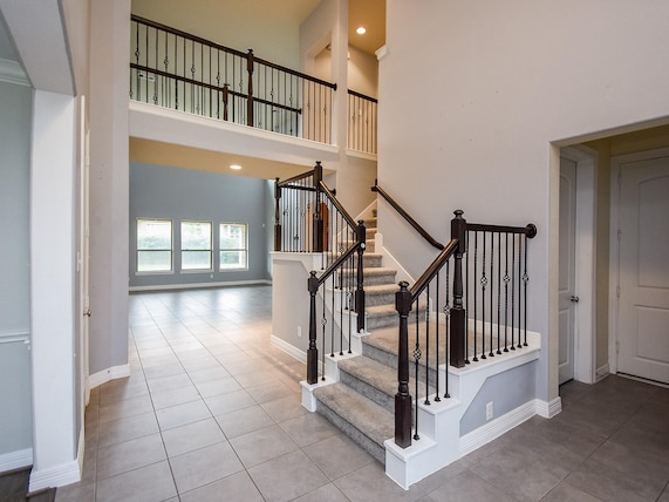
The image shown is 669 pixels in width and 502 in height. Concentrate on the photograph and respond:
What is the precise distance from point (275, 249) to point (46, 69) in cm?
334

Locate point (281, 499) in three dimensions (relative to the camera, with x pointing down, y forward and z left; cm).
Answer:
(140, 190, 30)

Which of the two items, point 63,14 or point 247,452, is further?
point 247,452

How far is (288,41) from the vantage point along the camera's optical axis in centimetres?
716

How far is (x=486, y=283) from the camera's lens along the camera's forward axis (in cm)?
294

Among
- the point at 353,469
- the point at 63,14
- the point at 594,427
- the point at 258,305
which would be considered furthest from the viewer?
the point at 258,305

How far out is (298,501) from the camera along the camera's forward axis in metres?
1.88

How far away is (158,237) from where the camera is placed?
10.8 m

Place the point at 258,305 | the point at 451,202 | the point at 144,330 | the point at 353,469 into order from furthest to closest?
the point at 258,305 > the point at 144,330 > the point at 451,202 > the point at 353,469

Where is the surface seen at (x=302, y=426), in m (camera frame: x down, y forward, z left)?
(1.39, 2.67, 0.25)

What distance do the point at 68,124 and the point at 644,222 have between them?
5047 mm

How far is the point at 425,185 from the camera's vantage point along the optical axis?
3.81 m

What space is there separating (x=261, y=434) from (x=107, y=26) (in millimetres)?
4286

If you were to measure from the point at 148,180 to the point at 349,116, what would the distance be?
7521 millimetres

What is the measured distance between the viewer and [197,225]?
11.4 m

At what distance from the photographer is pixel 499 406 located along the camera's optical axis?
2561 millimetres

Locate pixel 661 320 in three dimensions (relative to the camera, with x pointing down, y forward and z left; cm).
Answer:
(71, 340, -334)

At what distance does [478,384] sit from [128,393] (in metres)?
3.20

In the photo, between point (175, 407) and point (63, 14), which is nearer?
point (63, 14)

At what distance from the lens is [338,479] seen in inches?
80.9

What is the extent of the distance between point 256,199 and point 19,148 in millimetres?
10316

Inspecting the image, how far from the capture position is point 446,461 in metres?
2.18
